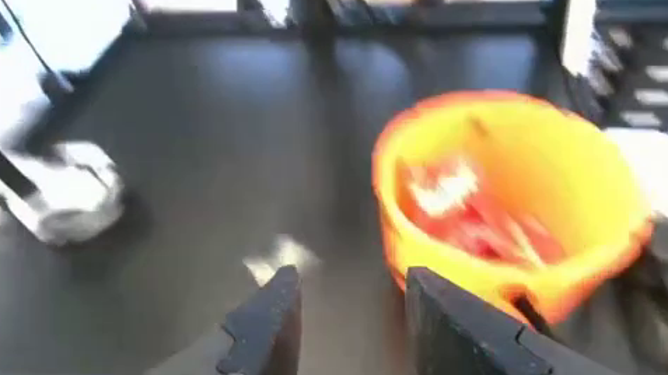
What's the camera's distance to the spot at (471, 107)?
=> Roughly 39.4 centimetres.
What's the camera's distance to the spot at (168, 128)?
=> Roughly 60.3 centimetres.
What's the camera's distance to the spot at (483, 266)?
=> Roughly 29.1 centimetres.
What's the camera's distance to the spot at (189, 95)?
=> Roughly 65.0 centimetres.
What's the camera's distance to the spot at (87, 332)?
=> Roughly 40.5 centimetres.
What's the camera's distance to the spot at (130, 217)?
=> Roughly 49.9 centimetres.
